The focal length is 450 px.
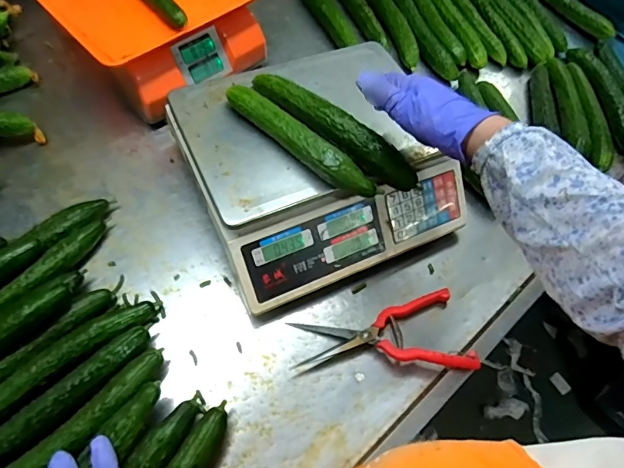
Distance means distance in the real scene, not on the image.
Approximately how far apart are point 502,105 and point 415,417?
1.725ft

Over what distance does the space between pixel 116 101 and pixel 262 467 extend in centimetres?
58.0

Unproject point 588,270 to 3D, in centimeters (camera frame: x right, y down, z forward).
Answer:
(22.1, 2.9, 35.8)

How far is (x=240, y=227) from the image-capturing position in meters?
0.511

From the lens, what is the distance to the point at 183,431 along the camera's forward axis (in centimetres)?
47.1

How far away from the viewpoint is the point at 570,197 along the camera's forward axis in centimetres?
36.5

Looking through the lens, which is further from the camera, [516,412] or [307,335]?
[516,412]

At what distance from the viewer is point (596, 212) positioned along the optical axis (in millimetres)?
351

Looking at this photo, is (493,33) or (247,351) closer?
(247,351)

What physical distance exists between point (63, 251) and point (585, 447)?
555 millimetres

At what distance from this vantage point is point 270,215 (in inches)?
20.62

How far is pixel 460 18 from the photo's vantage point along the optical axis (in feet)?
2.769

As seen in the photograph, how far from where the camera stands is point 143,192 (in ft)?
2.084

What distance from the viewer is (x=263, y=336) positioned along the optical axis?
55.7cm

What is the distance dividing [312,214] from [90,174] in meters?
0.339

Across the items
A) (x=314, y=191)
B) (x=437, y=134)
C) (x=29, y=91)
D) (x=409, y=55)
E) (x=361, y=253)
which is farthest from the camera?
(x=409, y=55)

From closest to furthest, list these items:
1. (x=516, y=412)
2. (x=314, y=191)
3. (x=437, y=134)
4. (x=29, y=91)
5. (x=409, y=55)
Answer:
1. (x=437, y=134)
2. (x=314, y=191)
3. (x=29, y=91)
4. (x=409, y=55)
5. (x=516, y=412)

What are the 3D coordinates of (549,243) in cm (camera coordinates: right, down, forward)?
(20.0, 0.8, 37.6)

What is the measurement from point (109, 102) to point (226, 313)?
404mm

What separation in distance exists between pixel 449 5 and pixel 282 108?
0.503 meters

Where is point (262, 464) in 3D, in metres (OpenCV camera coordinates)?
(-0.054, 0.252, 0.489)

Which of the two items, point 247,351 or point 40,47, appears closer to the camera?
point 247,351

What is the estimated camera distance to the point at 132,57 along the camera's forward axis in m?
0.612
